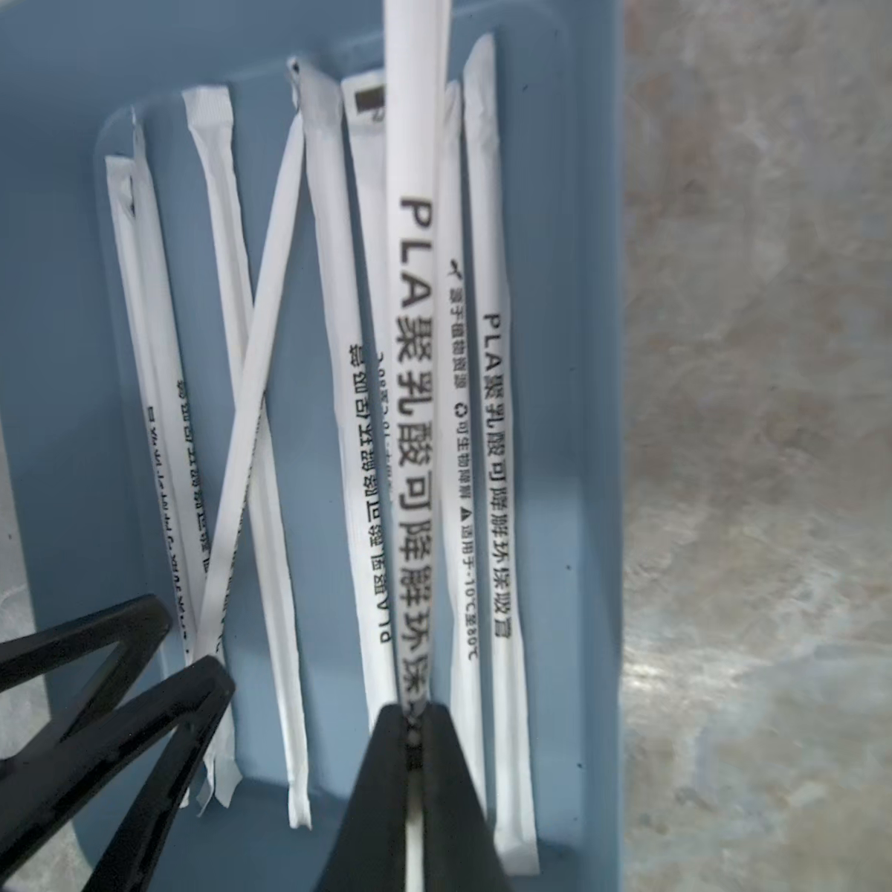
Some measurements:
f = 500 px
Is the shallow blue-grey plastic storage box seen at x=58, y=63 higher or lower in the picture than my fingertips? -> In the picture, the shallow blue-grey plastic storage box seen at x=58, y=63 appears higher than the fingertips.
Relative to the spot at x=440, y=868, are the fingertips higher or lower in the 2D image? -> The fingertips are higher in the 2D image.
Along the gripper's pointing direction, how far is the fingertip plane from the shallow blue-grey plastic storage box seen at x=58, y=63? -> Roughly 120mm ahead of the tips.
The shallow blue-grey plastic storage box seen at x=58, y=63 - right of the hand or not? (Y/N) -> N
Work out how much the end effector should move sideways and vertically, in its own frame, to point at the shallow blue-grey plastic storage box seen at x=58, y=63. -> Move 116mm to the left and 117mm up.
